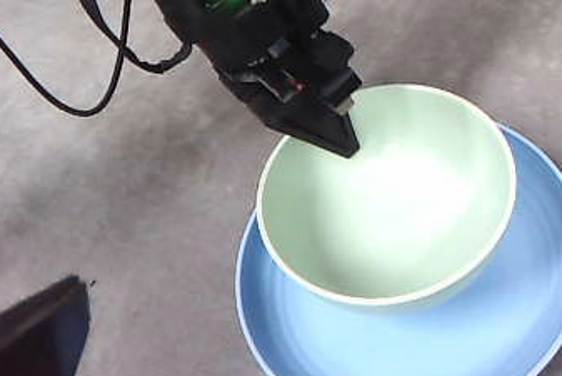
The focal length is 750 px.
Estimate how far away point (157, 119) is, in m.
0.569
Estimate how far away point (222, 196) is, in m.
0.508
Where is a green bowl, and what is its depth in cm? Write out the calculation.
Location: (381, 228)
Edge pixels: (282, 267), (499, 129)
Size in pixels = √((499 - 282)² + (267 - 129)²) = 257 px
Physical size ≈ 13.1 cm
Distance = focal length × physical size / size in pixels = 750 × 13.1 / 257 = 38.2 cm
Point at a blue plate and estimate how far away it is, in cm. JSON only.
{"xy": [419, 370], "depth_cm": 40.0}
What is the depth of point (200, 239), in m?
0.491
